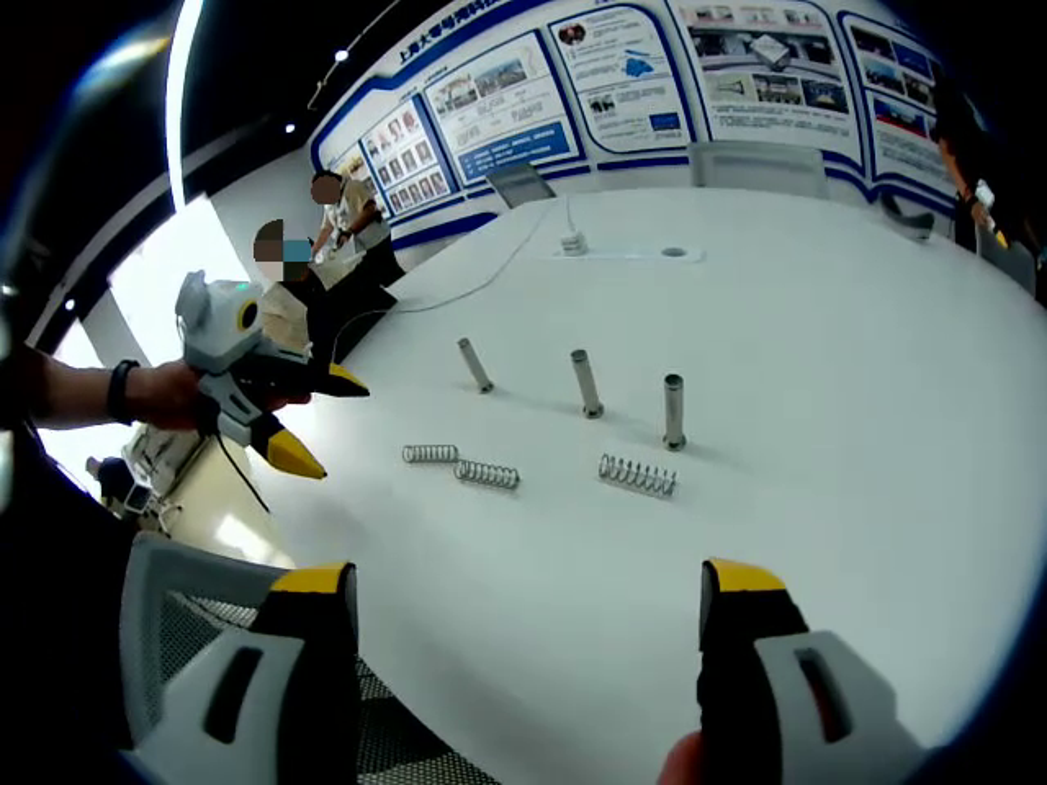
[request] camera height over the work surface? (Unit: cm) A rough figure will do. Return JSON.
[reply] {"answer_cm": 19}
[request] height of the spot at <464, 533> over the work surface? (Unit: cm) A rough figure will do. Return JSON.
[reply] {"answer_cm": 0}
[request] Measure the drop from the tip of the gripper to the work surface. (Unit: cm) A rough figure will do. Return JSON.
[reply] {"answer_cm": 7}
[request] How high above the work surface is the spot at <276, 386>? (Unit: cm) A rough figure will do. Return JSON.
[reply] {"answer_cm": 12}
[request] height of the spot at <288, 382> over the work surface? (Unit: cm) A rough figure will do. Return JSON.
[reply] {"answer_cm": 11}
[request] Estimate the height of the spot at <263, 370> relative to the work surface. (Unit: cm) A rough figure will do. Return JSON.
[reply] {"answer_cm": 13}
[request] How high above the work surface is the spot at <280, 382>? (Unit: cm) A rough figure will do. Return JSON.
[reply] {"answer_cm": 12}
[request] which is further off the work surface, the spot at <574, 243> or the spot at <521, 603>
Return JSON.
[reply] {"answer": "spot at <574, 243>"}
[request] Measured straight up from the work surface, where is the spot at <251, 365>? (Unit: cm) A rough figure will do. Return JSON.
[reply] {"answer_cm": 14}
